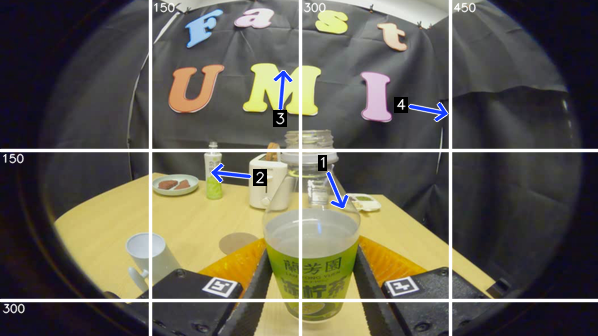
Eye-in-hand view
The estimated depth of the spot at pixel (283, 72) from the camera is 774 millimetres.
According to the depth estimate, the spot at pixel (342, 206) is 108 millimetres from the camera.
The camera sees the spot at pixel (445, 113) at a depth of 728 millimetres.
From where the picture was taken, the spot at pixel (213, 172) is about 574 millimetres away.
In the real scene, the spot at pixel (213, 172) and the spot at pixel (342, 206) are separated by 564 millimetres, point to point.
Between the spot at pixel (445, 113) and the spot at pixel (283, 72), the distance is 917 millimetres.
